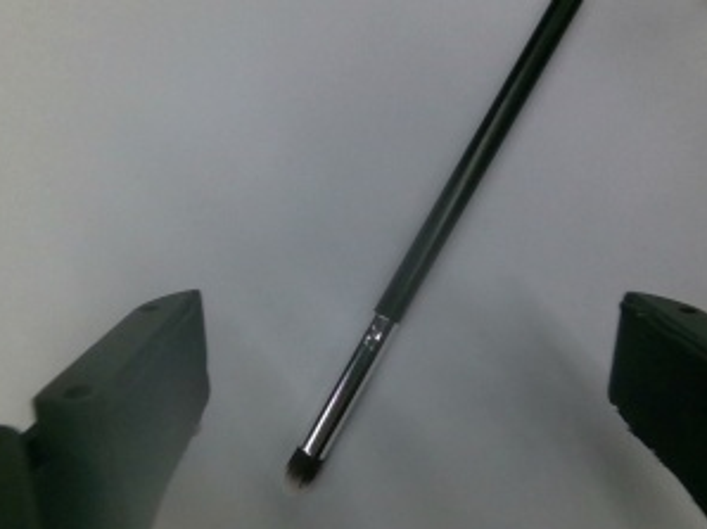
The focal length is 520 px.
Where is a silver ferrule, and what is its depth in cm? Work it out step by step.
Position in the image: (330, 421)
Opposite edges: (310, 456), (387, 319)
Apparent size = sqrt((387 - 310)^2 + (456 - 319)^2) = 157 px
Actual size: about 4.2 cm
Depth = focal length * actual size / apparent size = 520 * 4.2 / 157 = 13.9 cm
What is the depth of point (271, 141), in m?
0.143
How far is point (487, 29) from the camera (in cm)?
13.6
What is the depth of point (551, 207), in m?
0.133
